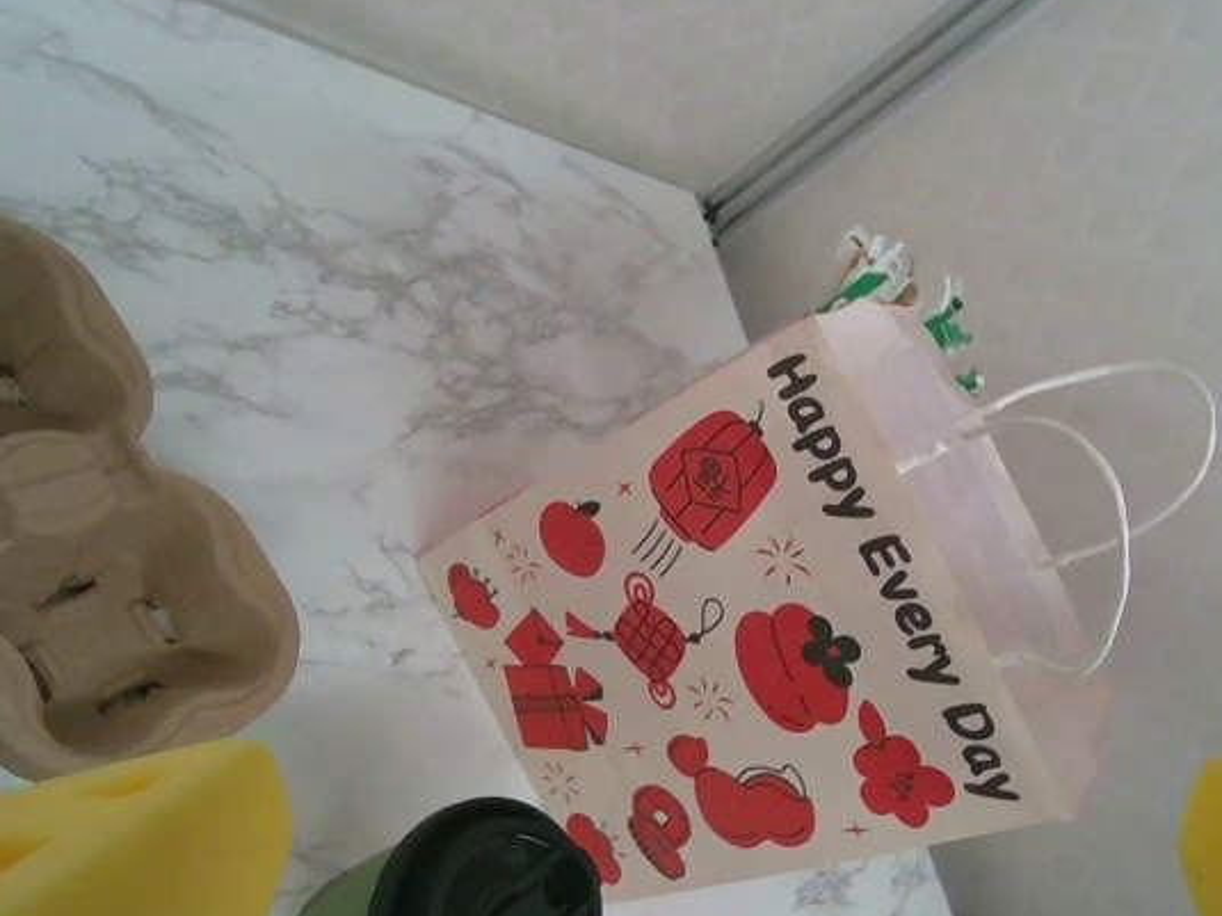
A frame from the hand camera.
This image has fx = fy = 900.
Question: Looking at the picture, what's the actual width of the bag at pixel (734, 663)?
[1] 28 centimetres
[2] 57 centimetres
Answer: 1

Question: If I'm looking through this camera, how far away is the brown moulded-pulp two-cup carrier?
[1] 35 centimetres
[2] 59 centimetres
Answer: 1

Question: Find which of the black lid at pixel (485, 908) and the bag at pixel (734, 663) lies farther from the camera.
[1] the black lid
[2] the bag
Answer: 2

